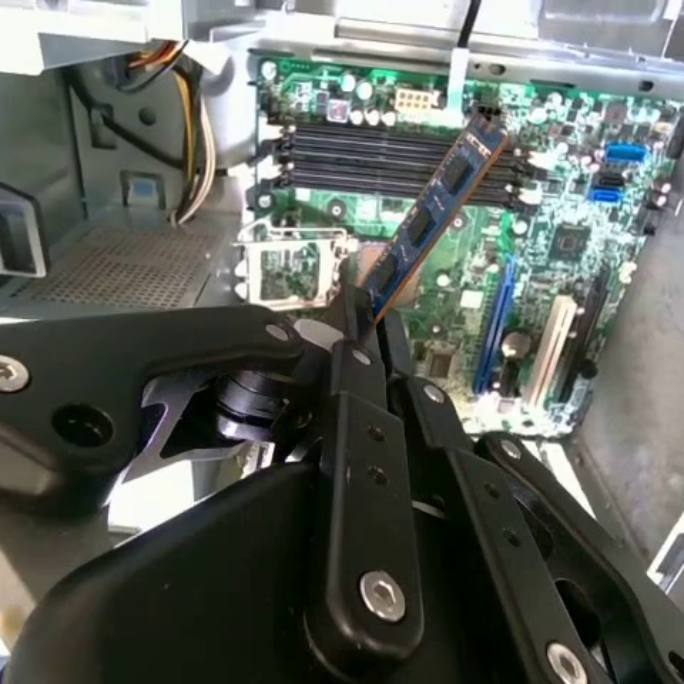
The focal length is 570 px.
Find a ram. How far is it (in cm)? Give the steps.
Pixel: (443, 193)
Edges: (371, 296), (492, 127)
Apparent size = √((492 - 371)² + (296 - 127)²) = 208 px
Physical size ≈ 5.4 cm
Depth = focal length · physical size / apparent size = 570 · 5.4 / 208 = 14.8 cm
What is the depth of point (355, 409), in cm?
9.6
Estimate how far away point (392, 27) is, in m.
0.304
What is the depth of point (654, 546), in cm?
32.5
